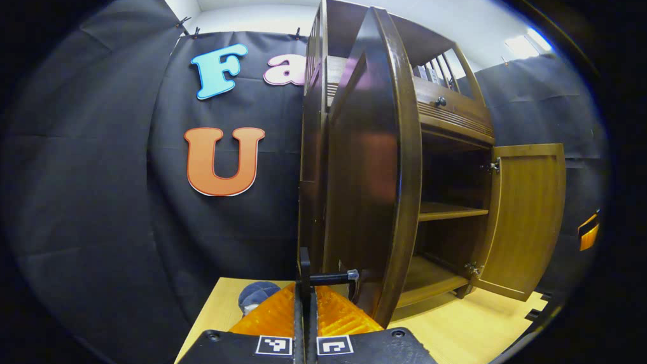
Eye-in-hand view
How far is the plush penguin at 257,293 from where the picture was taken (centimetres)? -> 29.2 cm.
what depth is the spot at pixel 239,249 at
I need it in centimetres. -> 70.1 cm.
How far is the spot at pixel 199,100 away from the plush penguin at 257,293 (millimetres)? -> 790 mm.
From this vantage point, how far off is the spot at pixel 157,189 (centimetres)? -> 58.0 cm.
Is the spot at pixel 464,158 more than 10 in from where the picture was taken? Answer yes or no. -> Yes.
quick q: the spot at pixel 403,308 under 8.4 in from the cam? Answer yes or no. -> No.
